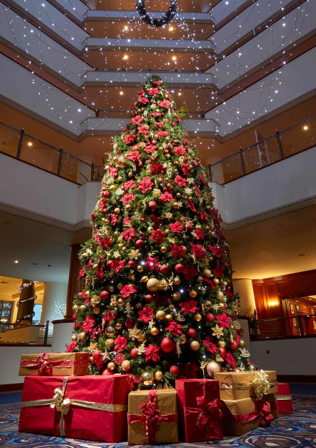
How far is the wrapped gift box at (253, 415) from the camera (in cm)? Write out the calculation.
Endpoints: (222, 418), (278, 413)
Physical size: about 36.1 cm
Apparent size = sqrt((278 - 222)^2 + (418 - 413)^2) = 56 px
Focal length: about 300 px
Depth = focal length * physical size / apparent size = 300 * 36.1 / 56 = 193.4 cm
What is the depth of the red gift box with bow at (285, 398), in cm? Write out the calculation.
Endpoints: (282, 383), (285, 414)
Physical size: about 26.3 cm
Apparent size = sqrt((285 - 282)^2 + (414 - 383)^2) = 31 px
Depth = focal length * physical size / apparent size = 300 * 26.3 / 31 = 254.5 cm
